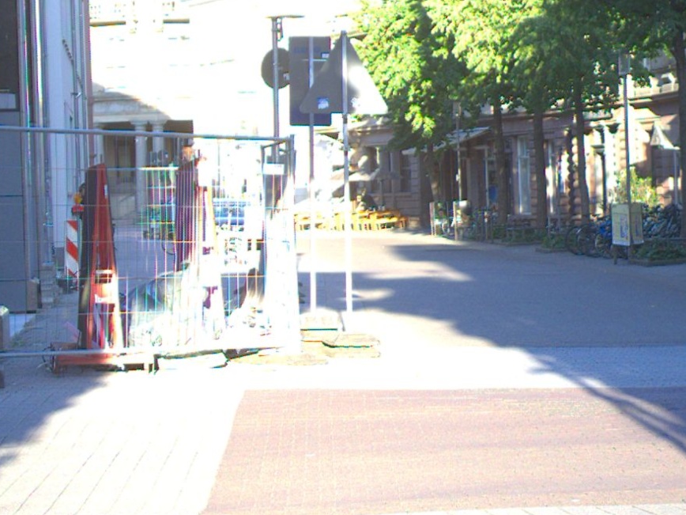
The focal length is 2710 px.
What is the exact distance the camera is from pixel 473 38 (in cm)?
7758

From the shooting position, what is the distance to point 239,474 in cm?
1478

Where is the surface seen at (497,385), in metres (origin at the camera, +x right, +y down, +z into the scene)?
(1.17, 0.97, 20.64)

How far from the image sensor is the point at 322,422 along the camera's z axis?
57.8 feet

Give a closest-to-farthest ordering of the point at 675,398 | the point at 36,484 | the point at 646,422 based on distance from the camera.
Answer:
the point at 36,484 → the point at 646,422 → the point at 675,398

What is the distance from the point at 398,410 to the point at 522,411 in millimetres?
855

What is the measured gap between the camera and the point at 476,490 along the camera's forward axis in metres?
13.7

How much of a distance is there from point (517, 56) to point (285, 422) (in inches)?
2034

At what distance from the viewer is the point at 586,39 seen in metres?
67.6

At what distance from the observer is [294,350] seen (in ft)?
78.5

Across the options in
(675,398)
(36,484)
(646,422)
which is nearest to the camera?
(36,484)

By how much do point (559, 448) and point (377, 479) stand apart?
1632mm

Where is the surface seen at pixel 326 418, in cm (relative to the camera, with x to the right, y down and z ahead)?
(-11, 105, 1794)

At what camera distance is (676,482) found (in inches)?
539

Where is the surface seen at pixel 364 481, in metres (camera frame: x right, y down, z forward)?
(0.12, 1.17, 14.28)

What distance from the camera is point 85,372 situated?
22.6 m

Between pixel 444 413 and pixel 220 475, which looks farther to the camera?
pixel 444 413

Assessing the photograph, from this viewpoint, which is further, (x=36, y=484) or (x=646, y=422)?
(x=646, y=422)

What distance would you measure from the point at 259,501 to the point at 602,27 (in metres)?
43.7

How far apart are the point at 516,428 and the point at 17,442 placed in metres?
3.14

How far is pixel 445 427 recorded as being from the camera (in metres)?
17.2

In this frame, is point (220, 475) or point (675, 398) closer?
point (220, 475)

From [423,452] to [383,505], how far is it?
274 centimetres
